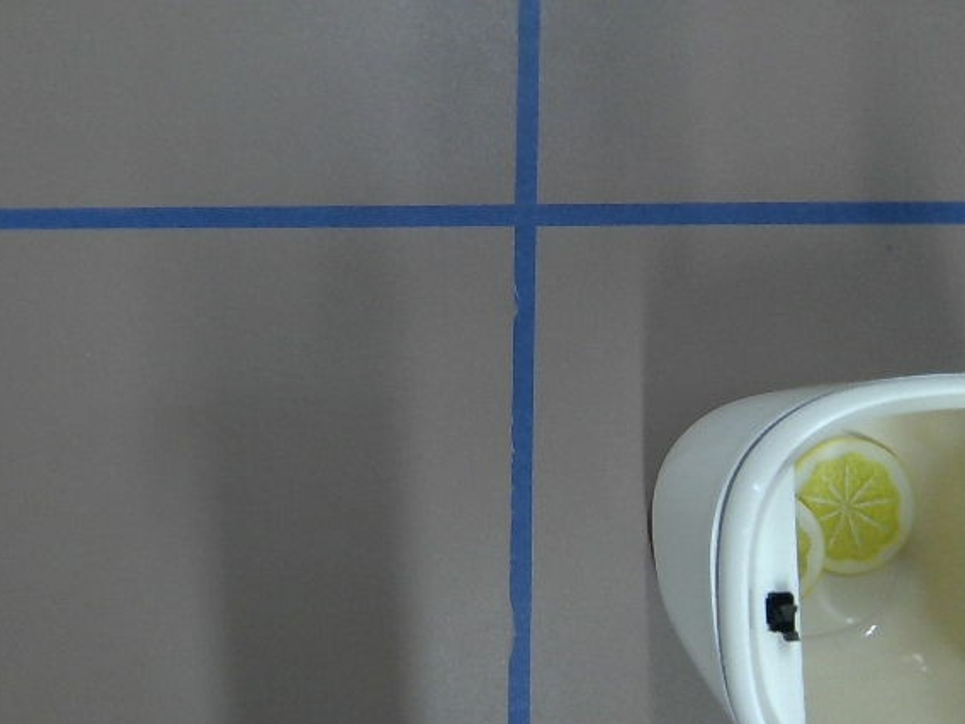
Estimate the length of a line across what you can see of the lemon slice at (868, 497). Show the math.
Real size ~ 4.3 cm
Edges: (816, 518), (908, 482)
Apparent size = sqrt((908 - 816)**2 + (518 - 482)**2) = 99 px
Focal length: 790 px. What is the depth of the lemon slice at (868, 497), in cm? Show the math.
Distance from the camera = focal length * real size / apparent size = 790 * 4.3 / 99 = 34.3 cm
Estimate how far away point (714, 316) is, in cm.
36.0
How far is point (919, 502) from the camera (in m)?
0.346
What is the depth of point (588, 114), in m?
0.362
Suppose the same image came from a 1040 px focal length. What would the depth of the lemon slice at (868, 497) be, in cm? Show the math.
Distance from the camera = focal length * real size / apparent size = 1040 * 4.3 / 99 = 45.2 cm
